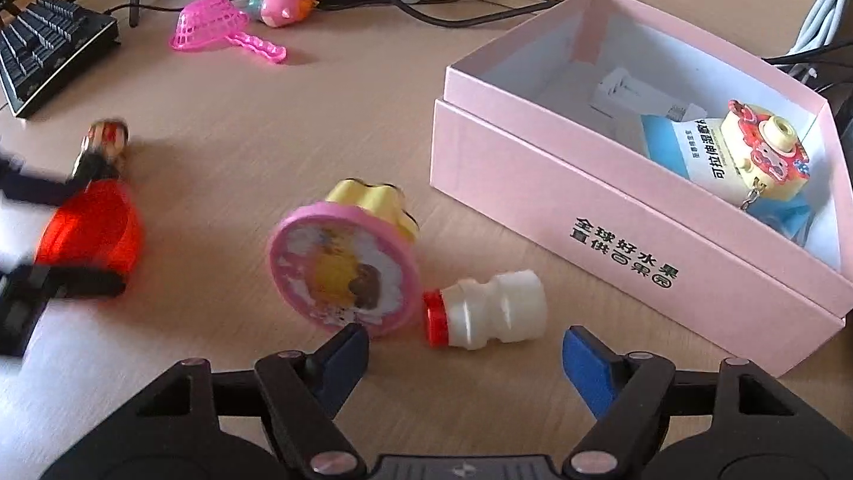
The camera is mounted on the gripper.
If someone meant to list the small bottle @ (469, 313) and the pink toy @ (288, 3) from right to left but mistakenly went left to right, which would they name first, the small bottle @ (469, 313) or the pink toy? the pink toy
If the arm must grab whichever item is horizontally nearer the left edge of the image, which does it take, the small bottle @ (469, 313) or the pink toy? the pink toy
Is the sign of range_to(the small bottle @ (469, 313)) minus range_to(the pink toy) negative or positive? negative
